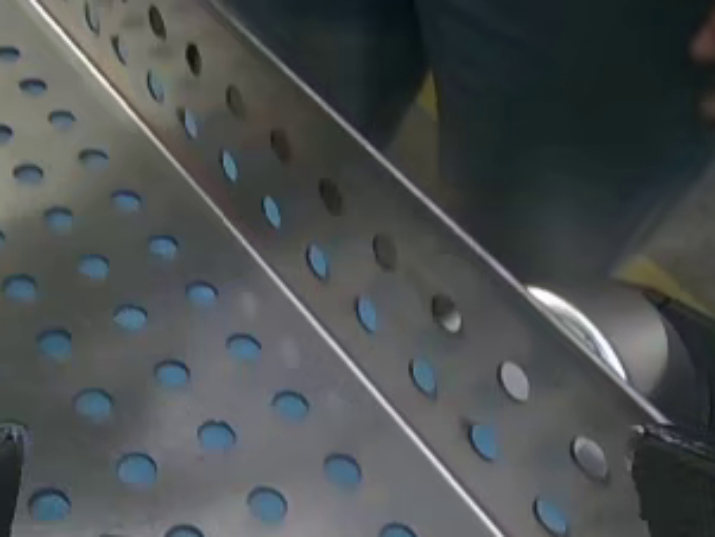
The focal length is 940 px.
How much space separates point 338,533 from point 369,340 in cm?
4.1

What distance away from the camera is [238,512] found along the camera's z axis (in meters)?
0.14

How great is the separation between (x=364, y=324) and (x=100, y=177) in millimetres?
66

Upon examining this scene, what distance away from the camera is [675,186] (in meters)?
0.59

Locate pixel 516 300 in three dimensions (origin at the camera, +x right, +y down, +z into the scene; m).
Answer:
(0.025, 0.005, 0.151)

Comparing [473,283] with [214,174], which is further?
[214,174]

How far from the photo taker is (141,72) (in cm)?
21.3

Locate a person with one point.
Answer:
(583, 13)

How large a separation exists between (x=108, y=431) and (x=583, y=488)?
75mm

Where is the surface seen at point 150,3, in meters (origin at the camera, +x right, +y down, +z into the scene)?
(-0.045, -0.058, 0.206)

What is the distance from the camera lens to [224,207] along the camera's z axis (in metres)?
0.20

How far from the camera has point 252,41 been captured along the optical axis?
18.7 centimetres

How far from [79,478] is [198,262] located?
0.06 m

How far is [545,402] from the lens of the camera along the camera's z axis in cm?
14.8

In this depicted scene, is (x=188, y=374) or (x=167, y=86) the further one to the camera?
(x=167, y=86)

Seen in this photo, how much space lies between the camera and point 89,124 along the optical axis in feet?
0.68

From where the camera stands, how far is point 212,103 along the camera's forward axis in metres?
0.20

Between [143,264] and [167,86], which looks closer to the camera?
[143,264]
